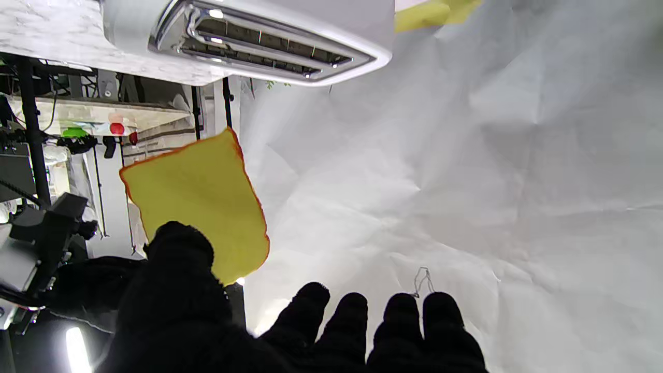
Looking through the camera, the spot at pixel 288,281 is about 107.9 cm away.
